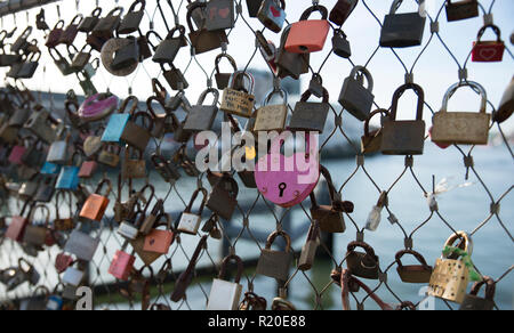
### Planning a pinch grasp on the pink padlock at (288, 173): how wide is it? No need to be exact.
Somewhere near 6 centimeters.

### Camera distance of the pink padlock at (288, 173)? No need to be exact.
That's 74 centimeters.

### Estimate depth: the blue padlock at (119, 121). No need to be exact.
91 centimeters from the camera.

